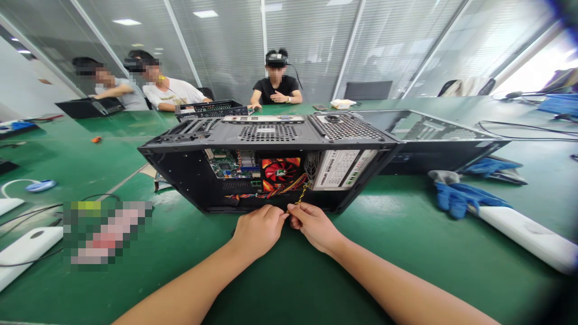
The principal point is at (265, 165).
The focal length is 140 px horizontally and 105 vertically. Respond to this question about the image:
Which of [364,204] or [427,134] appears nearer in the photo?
[364,204]

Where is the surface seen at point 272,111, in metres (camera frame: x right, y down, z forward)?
(0.066, -0.640, 1.267)

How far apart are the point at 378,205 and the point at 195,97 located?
5.953ft

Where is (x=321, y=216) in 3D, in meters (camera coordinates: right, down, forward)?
(0.112, 0.133, 0.282)

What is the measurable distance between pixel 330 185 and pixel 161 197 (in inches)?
18.73

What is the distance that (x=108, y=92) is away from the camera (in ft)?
4.592

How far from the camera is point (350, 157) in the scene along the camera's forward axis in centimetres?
20.5

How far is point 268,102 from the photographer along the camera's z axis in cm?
150.3

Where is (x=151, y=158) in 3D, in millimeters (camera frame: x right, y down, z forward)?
(-170, -14, 213)

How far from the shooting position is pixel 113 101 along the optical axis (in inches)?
57.08

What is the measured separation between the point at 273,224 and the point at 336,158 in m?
0.181

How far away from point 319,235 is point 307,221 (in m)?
0.034

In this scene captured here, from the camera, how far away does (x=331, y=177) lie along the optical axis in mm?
244

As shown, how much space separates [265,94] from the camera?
56.87 inches

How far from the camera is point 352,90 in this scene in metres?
1.527

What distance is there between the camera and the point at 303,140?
7.64 inches

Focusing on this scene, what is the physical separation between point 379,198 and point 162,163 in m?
0.536

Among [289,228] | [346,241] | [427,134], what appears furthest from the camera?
[427,134]

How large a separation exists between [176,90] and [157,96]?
225 mm

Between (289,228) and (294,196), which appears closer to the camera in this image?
(289,228)

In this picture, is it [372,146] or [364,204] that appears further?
[364,204]

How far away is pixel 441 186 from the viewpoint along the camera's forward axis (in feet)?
1.276

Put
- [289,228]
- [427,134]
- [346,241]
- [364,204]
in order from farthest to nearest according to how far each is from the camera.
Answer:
1. [427,134]
2. [364,204]
3. [289,228]
4. [346,241]
